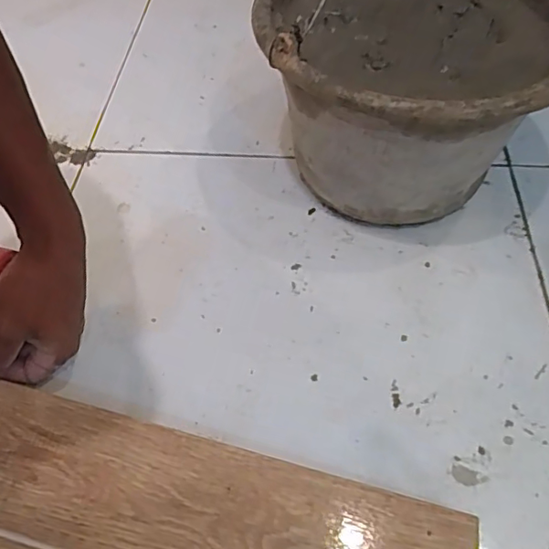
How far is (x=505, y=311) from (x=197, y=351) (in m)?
0.285

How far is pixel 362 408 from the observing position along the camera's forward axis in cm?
46.0

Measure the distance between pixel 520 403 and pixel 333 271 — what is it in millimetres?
193

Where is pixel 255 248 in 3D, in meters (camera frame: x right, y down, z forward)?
(-0.021, -0.027, 0.549)

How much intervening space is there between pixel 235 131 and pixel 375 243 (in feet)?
0.757

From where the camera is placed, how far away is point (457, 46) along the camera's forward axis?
1.523 ft

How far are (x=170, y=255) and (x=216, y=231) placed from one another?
0.056 meters

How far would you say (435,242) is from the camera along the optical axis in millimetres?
552

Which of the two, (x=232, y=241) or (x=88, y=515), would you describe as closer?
(x=88, y=515)

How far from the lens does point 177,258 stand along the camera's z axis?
545 millimetres

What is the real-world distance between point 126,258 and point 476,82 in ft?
1.196

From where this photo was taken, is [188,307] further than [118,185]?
No

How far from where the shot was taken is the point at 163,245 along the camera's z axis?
555 millimetres

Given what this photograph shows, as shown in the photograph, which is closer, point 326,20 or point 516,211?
point 326,20

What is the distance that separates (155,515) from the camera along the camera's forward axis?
1.259ft

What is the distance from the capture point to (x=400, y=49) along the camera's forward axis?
0.463 m

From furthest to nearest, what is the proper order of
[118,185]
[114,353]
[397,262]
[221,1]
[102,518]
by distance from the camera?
[221,1], [118,185], [397,262], [114,353], [102,518]

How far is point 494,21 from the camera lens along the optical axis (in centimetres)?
48.5

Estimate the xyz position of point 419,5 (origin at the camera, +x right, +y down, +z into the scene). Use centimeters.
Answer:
(13.7, -25.6, 49.8)

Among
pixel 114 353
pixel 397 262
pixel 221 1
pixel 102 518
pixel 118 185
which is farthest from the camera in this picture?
pixel 221 1

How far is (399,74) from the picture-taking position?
1.469ft

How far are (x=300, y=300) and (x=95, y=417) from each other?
21.1cm

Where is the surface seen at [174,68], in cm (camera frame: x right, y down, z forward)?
(-14.4, -29.5, 73.6)
